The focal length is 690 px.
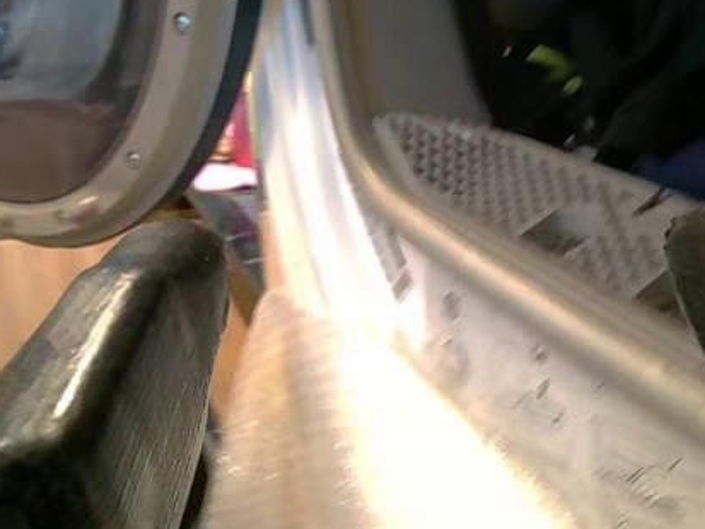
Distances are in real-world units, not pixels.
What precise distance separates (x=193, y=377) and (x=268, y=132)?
32.0 cm

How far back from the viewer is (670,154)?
26.8 cm

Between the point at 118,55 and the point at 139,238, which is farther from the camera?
the point at 118,55

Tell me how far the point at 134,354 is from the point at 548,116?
322mm

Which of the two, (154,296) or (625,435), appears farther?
(625,435)

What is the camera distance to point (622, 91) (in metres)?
0.331

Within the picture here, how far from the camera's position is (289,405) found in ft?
1.191

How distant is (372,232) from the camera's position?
332 mm

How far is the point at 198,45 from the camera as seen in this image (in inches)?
14.31

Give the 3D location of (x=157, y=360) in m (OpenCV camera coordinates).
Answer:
(-0.020, 0.010, 0.072)

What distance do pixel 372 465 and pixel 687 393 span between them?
15.4 cm

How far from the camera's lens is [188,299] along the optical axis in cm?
8.1

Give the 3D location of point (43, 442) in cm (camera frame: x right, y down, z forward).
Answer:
(-2.5, 1.4, 5.8)

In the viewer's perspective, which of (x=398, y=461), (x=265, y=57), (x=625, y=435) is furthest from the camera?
(x=265, y=57)

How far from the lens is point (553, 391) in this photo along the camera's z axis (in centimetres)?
21.6

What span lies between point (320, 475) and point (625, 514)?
170mm

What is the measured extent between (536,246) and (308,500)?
0.178 metres

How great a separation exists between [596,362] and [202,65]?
26.6 centimetres

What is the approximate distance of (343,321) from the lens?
329 mm

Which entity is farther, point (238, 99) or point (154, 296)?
point (238, 99)

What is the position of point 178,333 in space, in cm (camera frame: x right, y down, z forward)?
(-1.9, 0.8, 7.7)

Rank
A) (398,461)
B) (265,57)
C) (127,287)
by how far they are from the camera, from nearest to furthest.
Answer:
(127,287) → (398,461) → (265,57)

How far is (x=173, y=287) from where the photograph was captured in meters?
0.077
